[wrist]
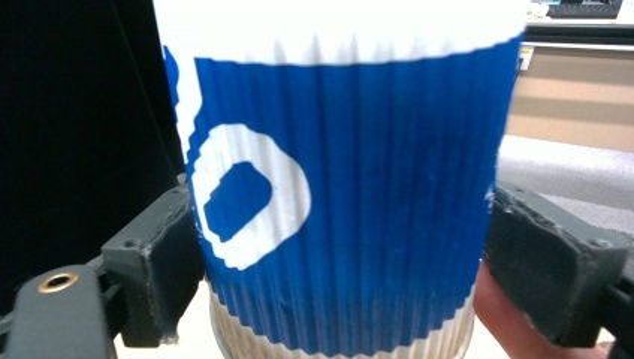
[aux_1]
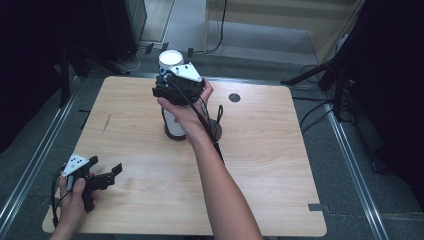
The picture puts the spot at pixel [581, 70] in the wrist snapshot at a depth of 111.6 cm.
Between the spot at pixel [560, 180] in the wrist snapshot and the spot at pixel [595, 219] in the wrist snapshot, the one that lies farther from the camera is the spot at pixel [560, 180] in the wrist snapshot.
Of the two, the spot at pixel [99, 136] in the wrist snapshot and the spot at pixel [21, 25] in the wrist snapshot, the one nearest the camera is the spot at pixel [21, 25] in the wrist snapshot.
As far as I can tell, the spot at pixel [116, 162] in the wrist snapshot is 105.3 cm from the camera.
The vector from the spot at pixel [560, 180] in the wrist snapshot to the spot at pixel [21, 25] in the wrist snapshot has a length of 210.9 cm.
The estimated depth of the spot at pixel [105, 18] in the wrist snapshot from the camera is 95.3 cm.
